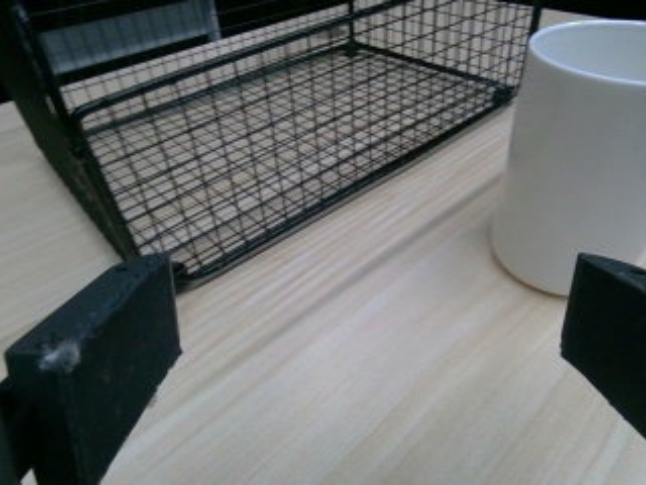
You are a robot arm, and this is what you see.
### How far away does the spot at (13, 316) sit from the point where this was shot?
It's 20.9 cm away.

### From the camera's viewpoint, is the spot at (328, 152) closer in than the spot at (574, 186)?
no

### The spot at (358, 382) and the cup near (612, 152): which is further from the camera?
The more distant is the spot at (358, 382).

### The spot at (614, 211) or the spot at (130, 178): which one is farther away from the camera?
The more distant is the spot at (130, 178).

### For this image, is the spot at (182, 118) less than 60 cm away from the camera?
yes

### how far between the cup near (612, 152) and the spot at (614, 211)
My estimate is 2.6 cm.

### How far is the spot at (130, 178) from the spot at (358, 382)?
I'd say 21.0 cm.

